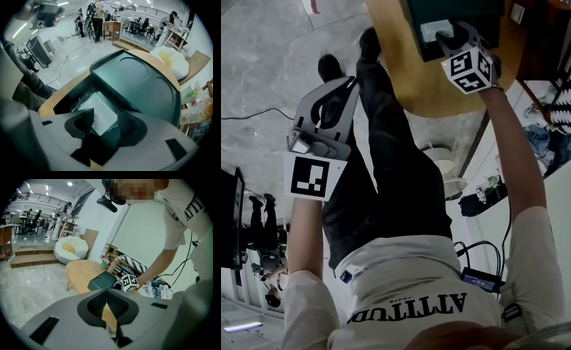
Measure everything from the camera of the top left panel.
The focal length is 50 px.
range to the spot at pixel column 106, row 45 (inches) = 56.5
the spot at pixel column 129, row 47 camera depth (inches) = 45.8
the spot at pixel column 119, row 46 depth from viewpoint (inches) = 48.9
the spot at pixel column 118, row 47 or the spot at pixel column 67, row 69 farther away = spot at pixel column 118, row 47
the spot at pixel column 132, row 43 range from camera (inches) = 45.4
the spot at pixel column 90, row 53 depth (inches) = 45.8
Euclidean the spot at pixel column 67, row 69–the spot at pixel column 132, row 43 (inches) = 72.9
